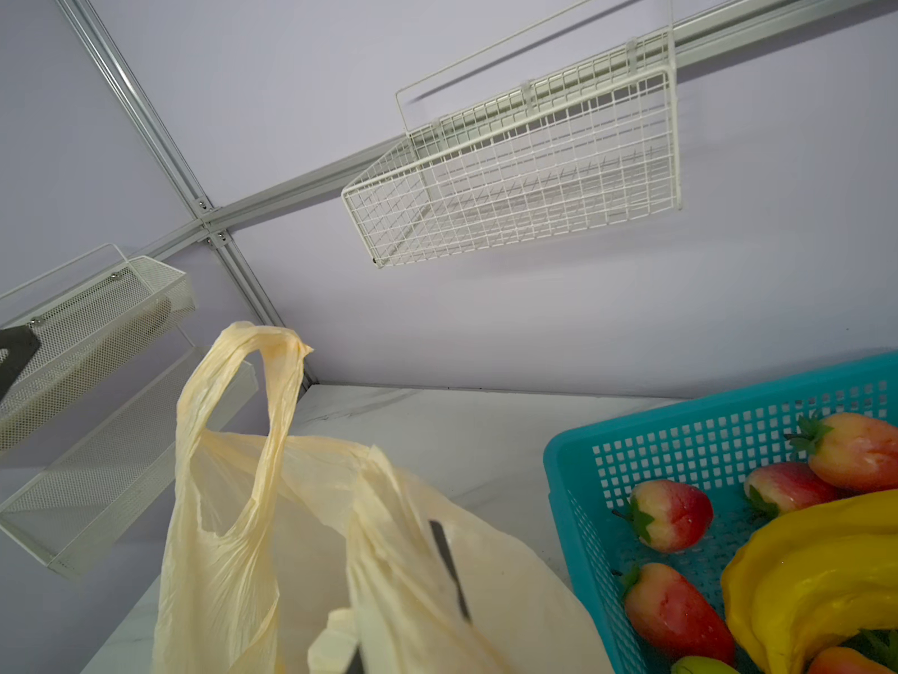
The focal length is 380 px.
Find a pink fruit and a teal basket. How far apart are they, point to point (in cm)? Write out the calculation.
Pink fruit: pixel (668, 518), depth ≈ 34.7 cm
Teal basket: pixel (702, 443), depth ≈ 37.1 cm
Offset in the image plane ≈ 7.6 cm
Depth offset = 37.1 − 34.7 = 2.4 cm
Distance = √(offset in the image plane² + depth offset²) = √(7.6² + 2.4²) = 8.0 cm
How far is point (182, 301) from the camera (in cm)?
57.4
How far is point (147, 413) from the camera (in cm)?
61.7
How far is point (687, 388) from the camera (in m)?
0.504
